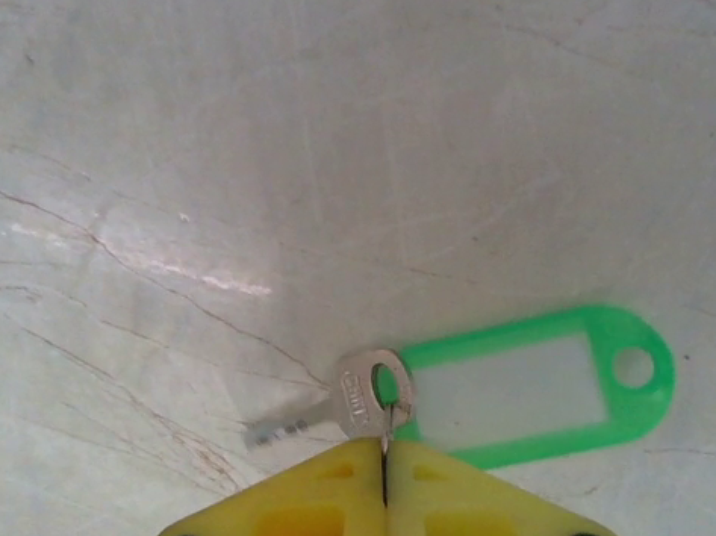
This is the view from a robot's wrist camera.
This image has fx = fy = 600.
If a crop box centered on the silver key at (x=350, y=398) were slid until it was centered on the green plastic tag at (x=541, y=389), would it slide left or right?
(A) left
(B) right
B
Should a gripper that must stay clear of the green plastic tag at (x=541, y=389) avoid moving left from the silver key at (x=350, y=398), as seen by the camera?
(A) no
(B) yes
A
